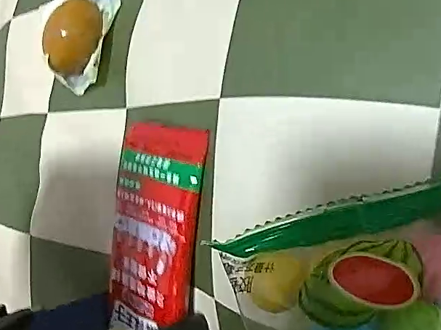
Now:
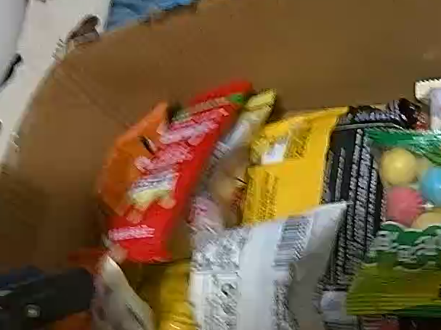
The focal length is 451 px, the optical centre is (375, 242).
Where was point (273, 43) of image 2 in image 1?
out of view
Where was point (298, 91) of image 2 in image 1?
out of view
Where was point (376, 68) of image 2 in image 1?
out of view
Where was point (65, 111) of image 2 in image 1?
out of view
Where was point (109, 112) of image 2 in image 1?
out of view
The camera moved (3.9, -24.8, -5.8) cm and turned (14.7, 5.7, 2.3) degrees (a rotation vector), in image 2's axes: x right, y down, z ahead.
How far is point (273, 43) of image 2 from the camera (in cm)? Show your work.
Match in image 1: out of view, so can't triangulate
Depth by eye: about 22.7 cm
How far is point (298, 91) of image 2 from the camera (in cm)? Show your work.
Match in image 1: out of view, so can't triangulate
Depth by eye: about 26.0 cm
